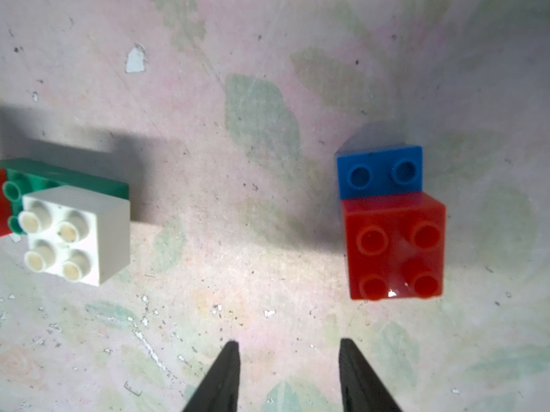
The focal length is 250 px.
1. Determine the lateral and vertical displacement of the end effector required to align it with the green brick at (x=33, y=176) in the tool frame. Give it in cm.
The sideways and vertical offset from the gripper's axis to the green brick at (x=33, y=176) is 11.7 cm to the left and 4.7 cm up.
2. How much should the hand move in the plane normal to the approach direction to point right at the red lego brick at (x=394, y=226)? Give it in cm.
Move 3.7 cm to the right and 4.5 cm up.
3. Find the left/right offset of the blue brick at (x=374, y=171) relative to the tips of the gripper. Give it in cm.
Approximately 3.5 cm to the right.
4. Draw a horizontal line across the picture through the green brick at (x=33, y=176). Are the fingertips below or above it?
The fingertips appear below the green brick at (x=33, y=176) in the picture.
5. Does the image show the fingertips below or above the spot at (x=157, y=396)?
The fingertips appear above the spot at (x=157, y=396) in the image.
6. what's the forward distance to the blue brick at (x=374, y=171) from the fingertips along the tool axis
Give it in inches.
Close to 1.1 in.
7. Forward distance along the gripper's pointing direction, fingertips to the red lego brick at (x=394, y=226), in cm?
Around 0.8 cm forward.
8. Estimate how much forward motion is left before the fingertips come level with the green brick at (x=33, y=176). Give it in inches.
1.8 in ahead.
